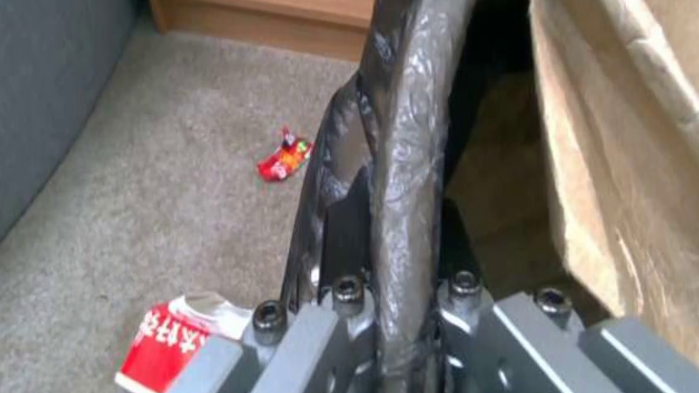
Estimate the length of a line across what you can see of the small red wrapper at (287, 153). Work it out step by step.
Actual span ~ 7.3 cm
Edges: (268, 181), (299, 137)
Span in the image = sqrt((299 - 268)**2 + (181 - 137)**2) = 54 px
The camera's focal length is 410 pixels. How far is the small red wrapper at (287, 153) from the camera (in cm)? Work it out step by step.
Distance = focal length * actual span / span in the image = 410 * 7.3 / 54 = 55.4 cm
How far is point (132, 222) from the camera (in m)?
0.476
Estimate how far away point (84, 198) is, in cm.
49.0
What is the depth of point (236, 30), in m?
0.711
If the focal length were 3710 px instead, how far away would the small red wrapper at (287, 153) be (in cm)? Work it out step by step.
Distance = focal length * actual span / span in the image = 3710 * 7.3 / 54 = 501.5 cm
